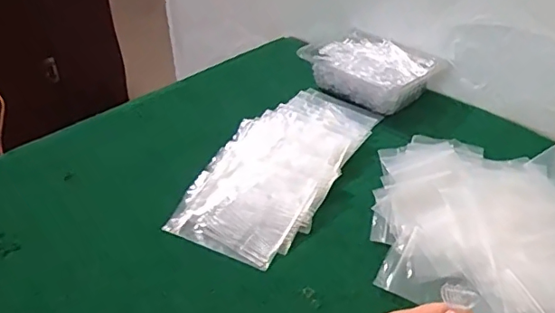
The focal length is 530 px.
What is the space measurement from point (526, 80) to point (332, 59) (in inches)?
9.70

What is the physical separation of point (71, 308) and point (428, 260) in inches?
12.95

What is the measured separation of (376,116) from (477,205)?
215 millimetres

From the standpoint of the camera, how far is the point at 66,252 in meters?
0.528

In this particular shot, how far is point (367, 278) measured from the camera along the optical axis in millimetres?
482

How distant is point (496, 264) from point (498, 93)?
0.288 meters

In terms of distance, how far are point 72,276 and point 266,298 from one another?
0.630 feet

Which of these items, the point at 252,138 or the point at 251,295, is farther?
the point at 252,138

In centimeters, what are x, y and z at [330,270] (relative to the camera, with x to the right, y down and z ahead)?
(4.9, 10.6, 49.4)

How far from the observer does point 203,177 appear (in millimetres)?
568

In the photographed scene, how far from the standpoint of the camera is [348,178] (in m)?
0.601

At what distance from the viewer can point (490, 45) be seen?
0.665m

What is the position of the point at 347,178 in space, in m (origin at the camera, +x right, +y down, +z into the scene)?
(0.079, 0.025, 0.602)

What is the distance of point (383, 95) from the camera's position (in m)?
0.668

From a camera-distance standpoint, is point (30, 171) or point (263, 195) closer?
point (263, 195)

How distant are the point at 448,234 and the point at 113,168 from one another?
37.9 cm

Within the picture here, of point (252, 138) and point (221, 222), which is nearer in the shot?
point (221, 222)

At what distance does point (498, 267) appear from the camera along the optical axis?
477mm

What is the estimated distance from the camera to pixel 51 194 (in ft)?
1.930

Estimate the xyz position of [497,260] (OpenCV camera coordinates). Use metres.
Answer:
(0.200, 0.094, 0.483)

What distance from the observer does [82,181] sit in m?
0.609

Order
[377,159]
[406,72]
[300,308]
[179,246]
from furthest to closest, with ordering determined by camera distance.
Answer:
[406,72], [377,159], [179,246], [300,308]

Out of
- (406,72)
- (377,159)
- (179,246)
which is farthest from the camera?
(406,72)
